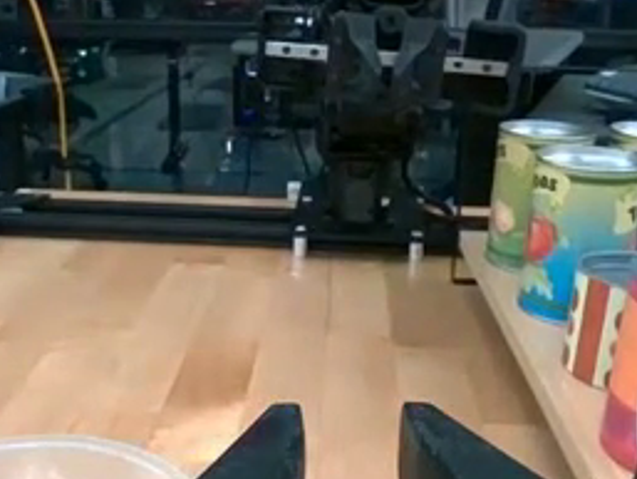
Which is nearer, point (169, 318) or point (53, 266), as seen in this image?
point (169, 318)

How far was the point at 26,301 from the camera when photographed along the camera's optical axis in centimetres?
61.3

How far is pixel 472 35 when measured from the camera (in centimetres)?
57.8

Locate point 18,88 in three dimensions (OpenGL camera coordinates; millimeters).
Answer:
(-816, 407, -2159)

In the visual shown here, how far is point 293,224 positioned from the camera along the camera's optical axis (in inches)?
29.74

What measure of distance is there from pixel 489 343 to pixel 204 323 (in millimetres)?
207

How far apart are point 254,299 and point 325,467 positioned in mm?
240

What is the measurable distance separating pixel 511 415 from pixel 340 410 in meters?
0.102

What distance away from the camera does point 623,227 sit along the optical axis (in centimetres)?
48.3

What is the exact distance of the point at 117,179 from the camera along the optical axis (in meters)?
3.707

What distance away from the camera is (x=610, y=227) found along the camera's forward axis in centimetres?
48.0

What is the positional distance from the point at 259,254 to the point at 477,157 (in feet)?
1.519

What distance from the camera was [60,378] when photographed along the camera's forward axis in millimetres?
496

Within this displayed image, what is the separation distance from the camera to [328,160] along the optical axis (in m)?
0.740

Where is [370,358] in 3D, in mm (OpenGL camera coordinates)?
(34, -82, -546)

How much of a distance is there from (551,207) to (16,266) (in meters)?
0.449

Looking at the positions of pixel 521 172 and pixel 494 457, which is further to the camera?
pixel 521 172

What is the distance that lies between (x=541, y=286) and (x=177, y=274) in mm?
314

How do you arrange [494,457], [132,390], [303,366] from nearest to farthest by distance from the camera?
[494,457]
[132,390]
[303,366]

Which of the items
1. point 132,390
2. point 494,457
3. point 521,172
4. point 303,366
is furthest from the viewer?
point 521,172

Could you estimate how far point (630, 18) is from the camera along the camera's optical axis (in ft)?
12.141

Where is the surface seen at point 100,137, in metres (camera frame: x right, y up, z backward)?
(-1.007, 0.461, -3.672)

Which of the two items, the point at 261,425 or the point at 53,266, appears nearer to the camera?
the point at 261,425
